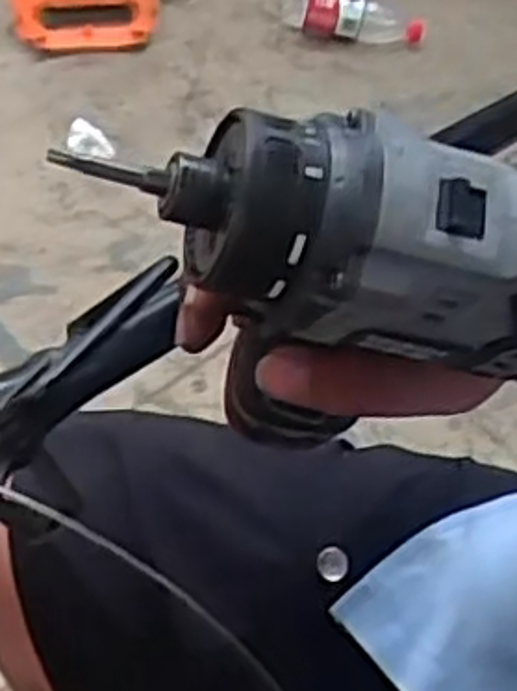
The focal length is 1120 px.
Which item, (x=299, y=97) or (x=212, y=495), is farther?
(x=299, y=97)

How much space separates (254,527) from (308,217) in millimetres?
303

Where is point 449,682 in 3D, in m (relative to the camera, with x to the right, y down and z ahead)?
(0.085, 0.150, 0.509)

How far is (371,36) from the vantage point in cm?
176.8

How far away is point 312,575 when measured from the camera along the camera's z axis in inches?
21.14

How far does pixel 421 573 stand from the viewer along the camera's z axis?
536 millimetres

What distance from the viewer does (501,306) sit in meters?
0.283

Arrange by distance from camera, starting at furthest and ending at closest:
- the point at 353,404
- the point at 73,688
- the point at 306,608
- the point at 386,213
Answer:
the point at 73,688 → the point at 306,608 → the point at 353,404 → the point at 386,213

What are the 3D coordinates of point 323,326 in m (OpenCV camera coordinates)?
(0.016, -0.005, 0.285)

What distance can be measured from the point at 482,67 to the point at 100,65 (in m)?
0.598

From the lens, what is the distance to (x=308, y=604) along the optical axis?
53.5cm

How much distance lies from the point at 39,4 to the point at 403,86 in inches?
22.54

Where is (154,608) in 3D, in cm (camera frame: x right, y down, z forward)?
(-5.1, 12.8, 54.4)

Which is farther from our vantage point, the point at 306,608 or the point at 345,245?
the point at 306,608

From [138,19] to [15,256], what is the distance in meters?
0.539

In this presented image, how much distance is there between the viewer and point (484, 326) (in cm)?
28.8

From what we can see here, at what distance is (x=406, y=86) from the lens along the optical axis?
173.5cm

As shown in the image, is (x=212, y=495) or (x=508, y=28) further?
(x=508, y=28)

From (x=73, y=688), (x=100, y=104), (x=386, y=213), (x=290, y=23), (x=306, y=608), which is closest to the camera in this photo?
(x=386, y=213)

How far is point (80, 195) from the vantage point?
4.904ft

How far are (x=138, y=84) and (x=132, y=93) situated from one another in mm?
25

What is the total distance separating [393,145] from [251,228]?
42 millimetres

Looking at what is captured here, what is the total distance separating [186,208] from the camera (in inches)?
10.95
